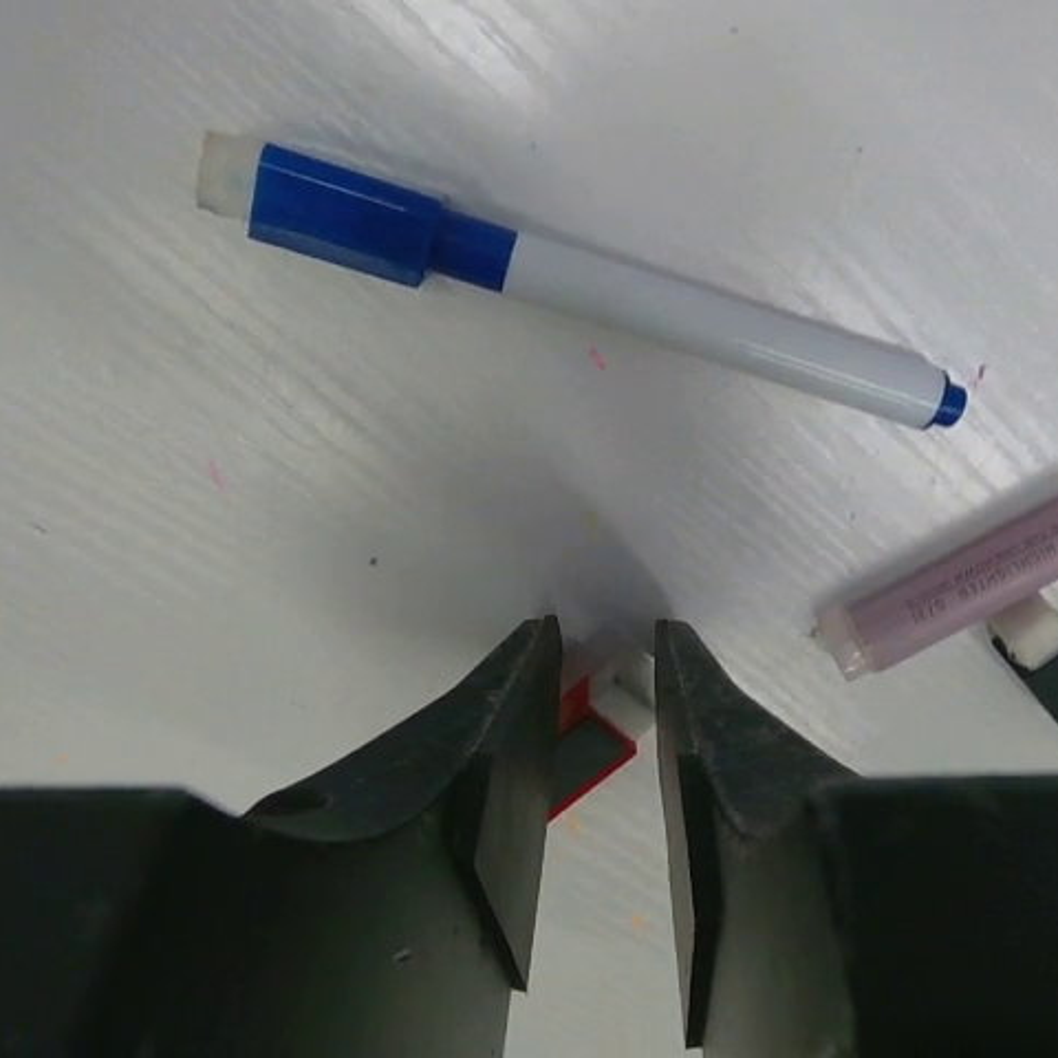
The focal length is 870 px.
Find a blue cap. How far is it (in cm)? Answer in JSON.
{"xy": [953, 397], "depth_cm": 12.9}
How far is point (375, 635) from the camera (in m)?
0.147
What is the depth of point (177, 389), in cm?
12.8
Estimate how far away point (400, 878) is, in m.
0.061
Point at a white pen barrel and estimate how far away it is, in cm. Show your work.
Position in the image: (860, 373)
Edge pixels: (509, 262), (942, 398)
Span in pixels = √((942 - 509)² + (398 - 262)²) = 454 px
True span ≈ 6.6 cm
Distance = focal length · true span / span in pixels = 870 · 6.6 / 454 = 12.6 cm
